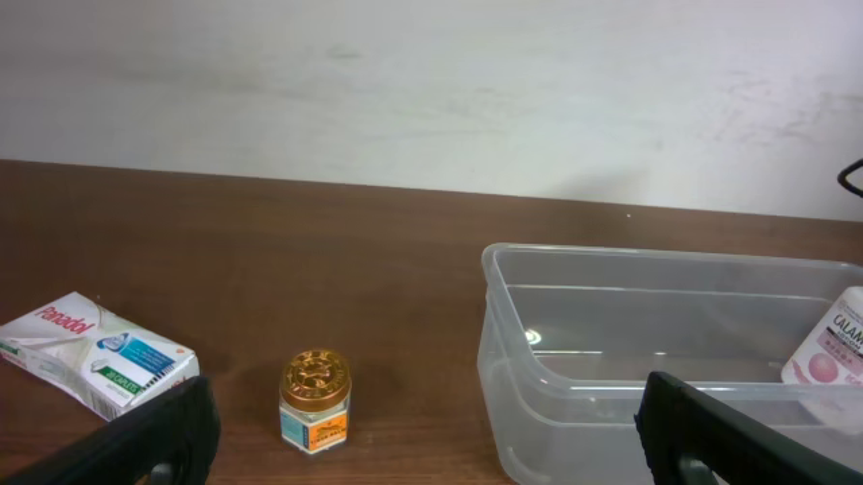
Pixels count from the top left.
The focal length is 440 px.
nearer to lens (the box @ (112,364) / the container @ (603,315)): box
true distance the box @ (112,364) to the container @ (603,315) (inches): 13
